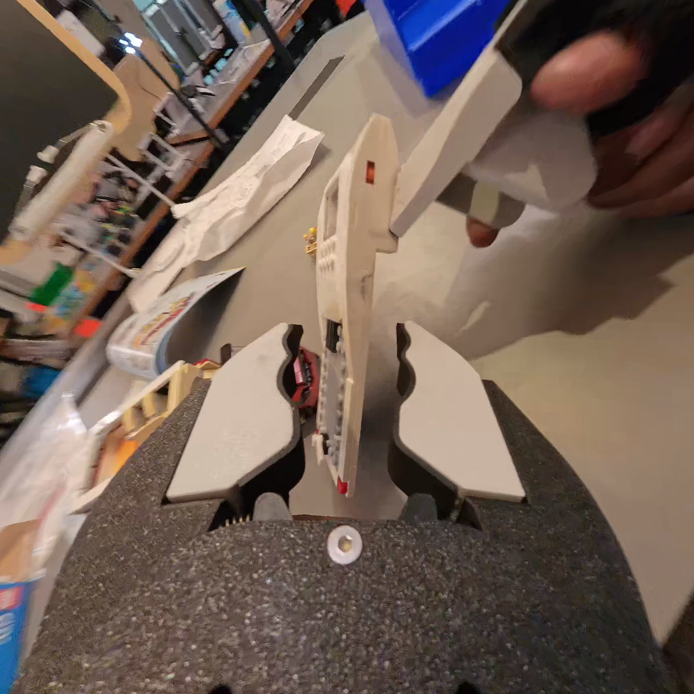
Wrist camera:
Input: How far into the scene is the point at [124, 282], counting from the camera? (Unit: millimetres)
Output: About 1575 mm from the camera.
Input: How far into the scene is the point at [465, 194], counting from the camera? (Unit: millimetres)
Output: About 136 mm from the camera.
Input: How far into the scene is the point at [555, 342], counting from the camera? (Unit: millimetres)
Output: About 147 mm from the camera.
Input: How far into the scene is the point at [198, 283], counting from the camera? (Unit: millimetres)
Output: About 370 mm from the camera.
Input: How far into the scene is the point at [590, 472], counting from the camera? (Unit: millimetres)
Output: About 120 mm from the camera.
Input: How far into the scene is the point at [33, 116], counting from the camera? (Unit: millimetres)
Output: About 397 mm from the camera.
